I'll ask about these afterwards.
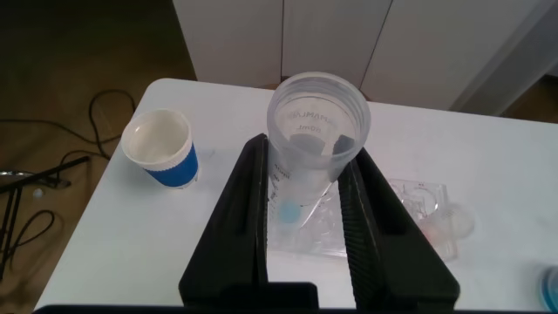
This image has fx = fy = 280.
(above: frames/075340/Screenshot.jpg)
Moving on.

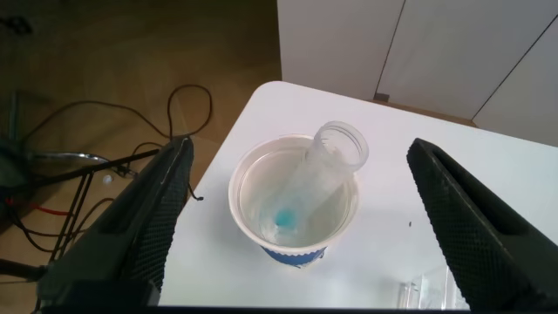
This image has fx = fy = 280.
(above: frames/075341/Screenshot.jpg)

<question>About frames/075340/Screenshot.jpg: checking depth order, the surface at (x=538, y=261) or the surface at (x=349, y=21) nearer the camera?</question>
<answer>The surface at (x=538, y=261).</answer>
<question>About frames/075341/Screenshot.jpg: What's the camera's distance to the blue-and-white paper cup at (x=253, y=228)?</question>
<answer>163 millimeters.</answer>
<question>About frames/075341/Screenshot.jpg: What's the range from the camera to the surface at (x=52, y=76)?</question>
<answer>1636 millimeters.</answer>
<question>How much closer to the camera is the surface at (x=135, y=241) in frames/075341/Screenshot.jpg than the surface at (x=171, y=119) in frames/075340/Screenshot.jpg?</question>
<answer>262 millimeters.</answer>
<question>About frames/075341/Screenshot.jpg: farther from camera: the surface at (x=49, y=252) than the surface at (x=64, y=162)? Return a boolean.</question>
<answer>False</answer>
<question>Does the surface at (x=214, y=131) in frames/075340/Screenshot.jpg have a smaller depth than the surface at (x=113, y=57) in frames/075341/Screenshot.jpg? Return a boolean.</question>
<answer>True</answer>
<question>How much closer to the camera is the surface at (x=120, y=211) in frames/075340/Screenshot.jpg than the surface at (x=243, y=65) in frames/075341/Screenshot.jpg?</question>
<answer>1168 millimeters.</answer>
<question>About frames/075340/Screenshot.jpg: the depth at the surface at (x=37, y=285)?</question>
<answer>1019 millimeters.</answer>
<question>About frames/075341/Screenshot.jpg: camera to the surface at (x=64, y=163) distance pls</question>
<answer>1259 millimeters.</answer>
